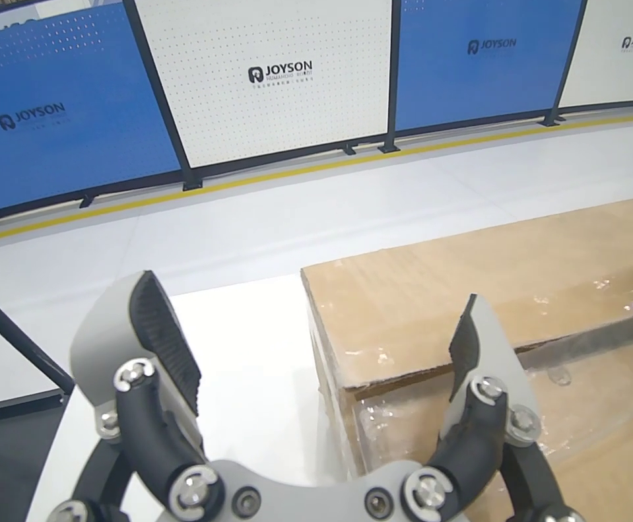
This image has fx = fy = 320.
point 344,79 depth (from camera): 2.12 metres
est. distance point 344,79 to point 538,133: 1.56 metres
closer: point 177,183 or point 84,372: point 84,372
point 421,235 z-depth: 1.60 metres
